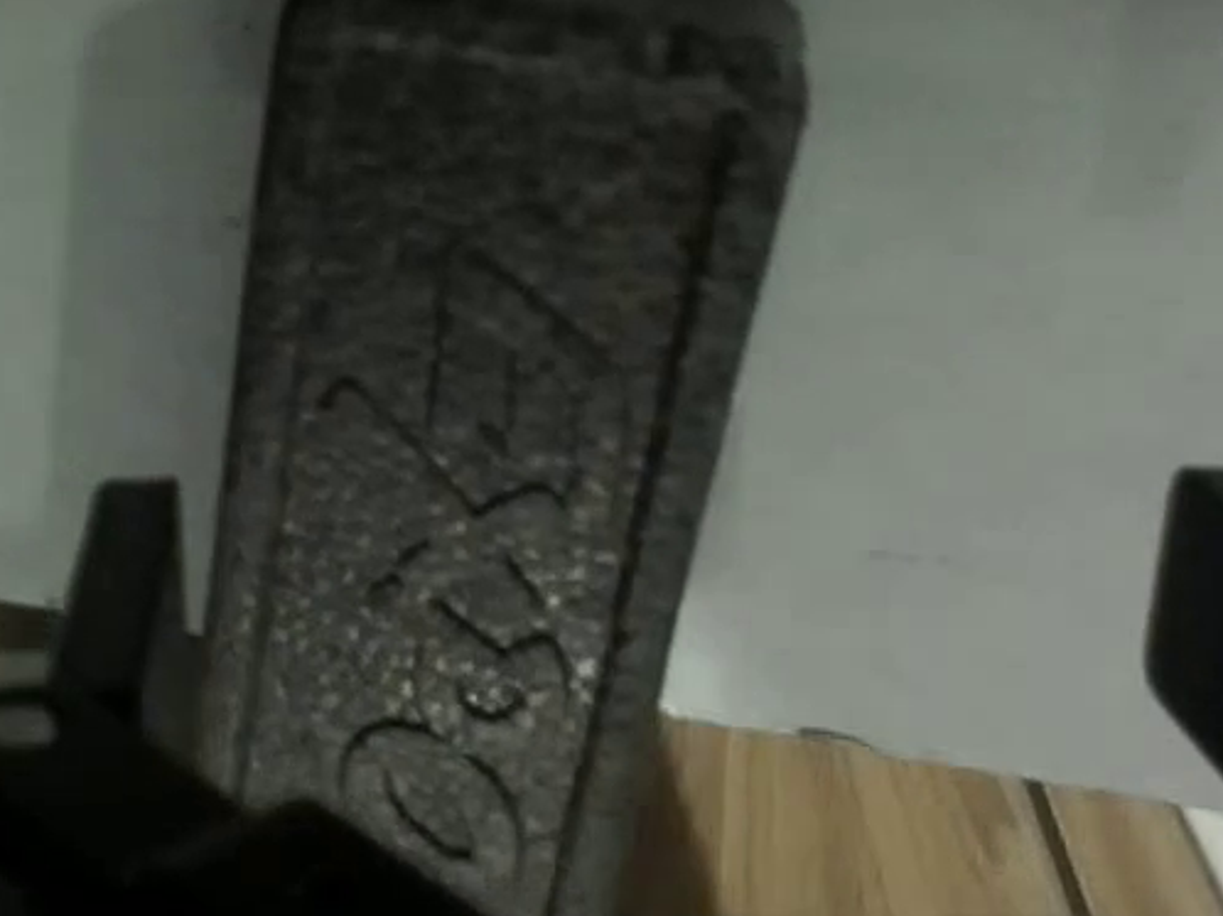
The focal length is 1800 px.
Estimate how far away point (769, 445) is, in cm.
20.5
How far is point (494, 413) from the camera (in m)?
0.181
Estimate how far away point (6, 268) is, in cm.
21.6
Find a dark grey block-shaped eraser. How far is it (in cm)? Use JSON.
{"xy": [539, 104], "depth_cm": 17.1}
